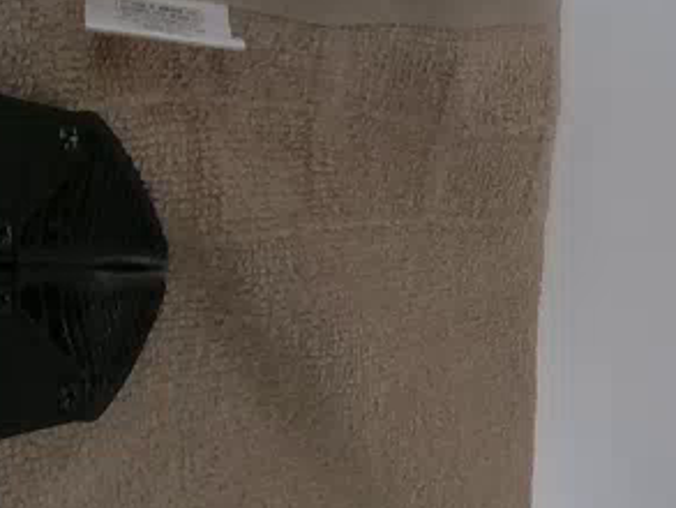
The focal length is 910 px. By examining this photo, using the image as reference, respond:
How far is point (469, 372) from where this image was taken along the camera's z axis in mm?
271

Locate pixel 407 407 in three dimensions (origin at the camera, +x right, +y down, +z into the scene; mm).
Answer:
(20, 44, 260)

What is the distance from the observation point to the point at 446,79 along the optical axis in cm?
23.4

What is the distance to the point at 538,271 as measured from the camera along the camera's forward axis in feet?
0.90

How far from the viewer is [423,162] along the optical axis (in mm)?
242

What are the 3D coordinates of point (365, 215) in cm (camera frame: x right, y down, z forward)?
(0.8, -1.0, 23.9)

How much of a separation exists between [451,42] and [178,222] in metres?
0.08

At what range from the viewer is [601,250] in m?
0.29

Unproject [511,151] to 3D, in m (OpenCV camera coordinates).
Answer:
(0.049, -0.029, 0.251)

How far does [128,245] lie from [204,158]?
0.03 metres

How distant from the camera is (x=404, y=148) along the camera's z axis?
238 mm

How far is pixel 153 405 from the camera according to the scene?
0.22m

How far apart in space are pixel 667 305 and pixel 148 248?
20.5 cm

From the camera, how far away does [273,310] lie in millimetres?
232

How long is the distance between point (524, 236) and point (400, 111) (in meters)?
0.06

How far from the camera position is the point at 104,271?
18.3 centimetres

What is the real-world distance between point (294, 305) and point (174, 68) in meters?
0.07
